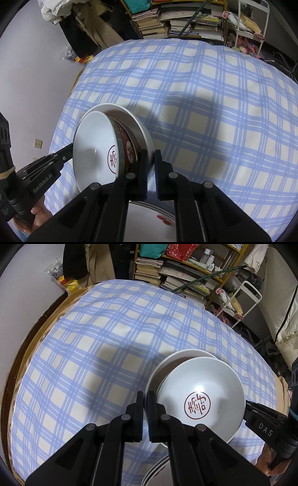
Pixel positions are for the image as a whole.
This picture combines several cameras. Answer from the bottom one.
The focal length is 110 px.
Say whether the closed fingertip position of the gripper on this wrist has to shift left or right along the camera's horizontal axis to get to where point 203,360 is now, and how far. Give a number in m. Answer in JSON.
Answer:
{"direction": "right", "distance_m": 0.066}

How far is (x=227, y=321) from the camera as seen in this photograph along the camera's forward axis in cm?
97.1

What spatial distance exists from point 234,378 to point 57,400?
288mm

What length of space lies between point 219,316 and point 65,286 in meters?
1.354

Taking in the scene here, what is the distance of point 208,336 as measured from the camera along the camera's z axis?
0.851ft

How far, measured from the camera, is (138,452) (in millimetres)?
148

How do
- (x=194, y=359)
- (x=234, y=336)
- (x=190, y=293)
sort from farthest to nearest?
(x=190, y=293) → (x=234, y=336) → (x=194, y=359)

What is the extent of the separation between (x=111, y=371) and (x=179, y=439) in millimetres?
155

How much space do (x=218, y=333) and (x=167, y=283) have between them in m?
0.730

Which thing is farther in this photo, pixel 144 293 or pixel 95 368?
pixel 144 293

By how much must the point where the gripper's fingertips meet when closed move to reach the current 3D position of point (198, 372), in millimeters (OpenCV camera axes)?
(65, -26, 5)

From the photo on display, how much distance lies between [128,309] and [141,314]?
0.114 ft

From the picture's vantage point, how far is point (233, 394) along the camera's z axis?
12.6 centimetres

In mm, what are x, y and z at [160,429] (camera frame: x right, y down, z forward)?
(9, 44, 70)

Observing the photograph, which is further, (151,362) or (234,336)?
(234,336)

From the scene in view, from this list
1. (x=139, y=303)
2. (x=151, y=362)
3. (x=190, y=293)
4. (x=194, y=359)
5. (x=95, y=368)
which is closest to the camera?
(x=194, y=359)

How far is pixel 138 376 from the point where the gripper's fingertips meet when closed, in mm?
63

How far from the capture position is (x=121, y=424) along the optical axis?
0.068 m

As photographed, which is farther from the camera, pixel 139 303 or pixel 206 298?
pixel 206 298

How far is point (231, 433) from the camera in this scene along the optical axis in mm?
97

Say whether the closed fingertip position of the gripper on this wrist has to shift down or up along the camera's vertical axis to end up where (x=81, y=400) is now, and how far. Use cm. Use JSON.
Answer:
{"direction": "down", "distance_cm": 2.3}

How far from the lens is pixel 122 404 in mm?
170

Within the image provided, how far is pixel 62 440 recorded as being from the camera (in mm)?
128

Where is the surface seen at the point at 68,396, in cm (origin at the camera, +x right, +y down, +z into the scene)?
(-13.6, 5.3, 15.9)

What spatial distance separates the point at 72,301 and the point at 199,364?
380 mm

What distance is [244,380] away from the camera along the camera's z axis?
0.779ft

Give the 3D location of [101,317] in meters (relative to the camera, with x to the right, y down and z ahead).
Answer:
(-0.101, -0.105, 0.222)
